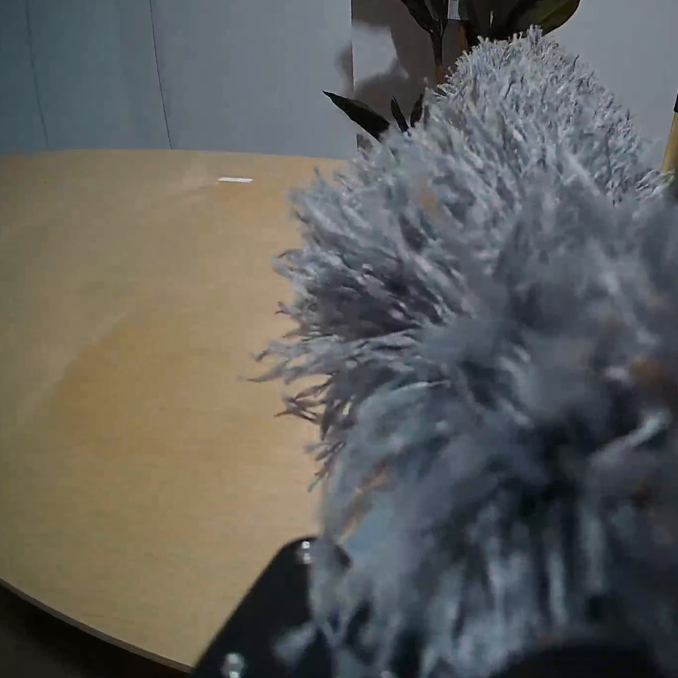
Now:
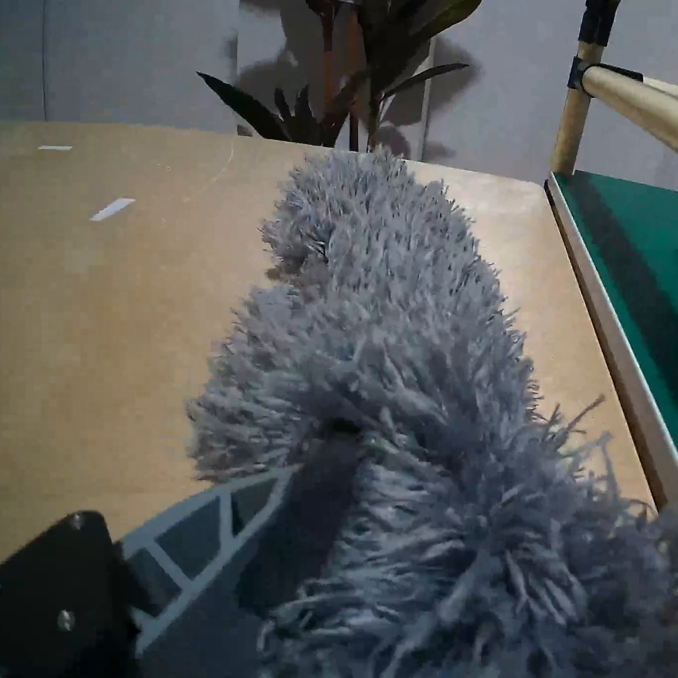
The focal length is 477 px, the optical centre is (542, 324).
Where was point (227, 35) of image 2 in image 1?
[341, 50]
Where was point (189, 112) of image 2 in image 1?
[309, 122]
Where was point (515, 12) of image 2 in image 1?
[608, 10]
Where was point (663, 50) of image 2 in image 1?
out of view
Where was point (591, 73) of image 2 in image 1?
out of view
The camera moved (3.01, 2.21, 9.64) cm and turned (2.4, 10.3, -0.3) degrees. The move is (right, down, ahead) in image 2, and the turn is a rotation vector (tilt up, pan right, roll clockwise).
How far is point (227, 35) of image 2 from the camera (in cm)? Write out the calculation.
Same point in image 1: (341, 50)
Lens distortion: too large to triangulate
Estimated depth ≈ 118.8 cm
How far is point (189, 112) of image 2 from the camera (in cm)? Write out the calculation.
Same point in image 1: (309, 122)
Lens distortion: too large to triangulate
Estimated depth ≈ 128.2 cm
